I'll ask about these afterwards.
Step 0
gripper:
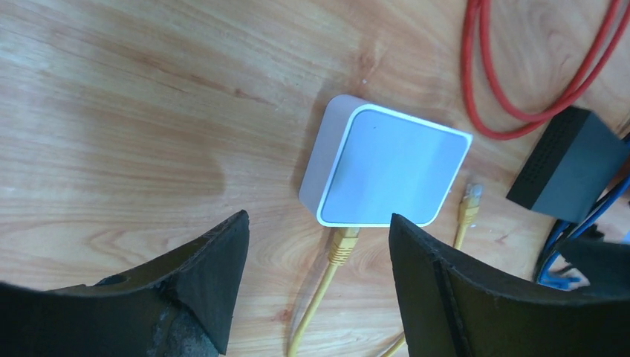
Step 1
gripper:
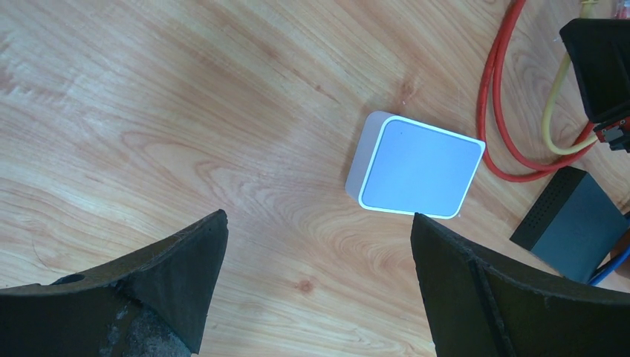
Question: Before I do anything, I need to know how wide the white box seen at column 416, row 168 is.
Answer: It measures about 6.9 centimetres.

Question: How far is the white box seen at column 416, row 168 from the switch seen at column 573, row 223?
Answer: Looks like 23.6 centimetres.

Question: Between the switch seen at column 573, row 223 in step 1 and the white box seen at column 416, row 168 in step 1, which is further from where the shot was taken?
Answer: It would be the switch.

